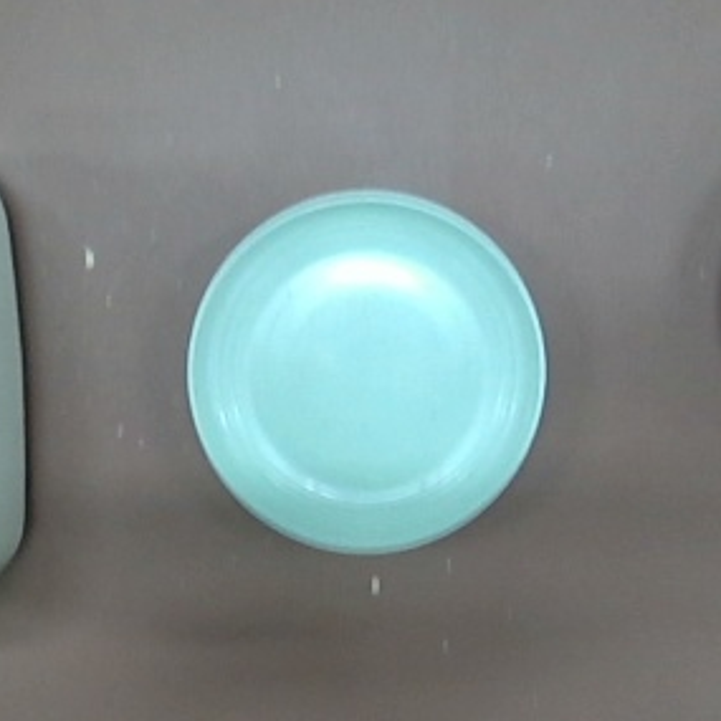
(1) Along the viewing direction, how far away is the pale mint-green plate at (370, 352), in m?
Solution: 0.564
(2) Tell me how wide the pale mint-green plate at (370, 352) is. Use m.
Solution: 0.199
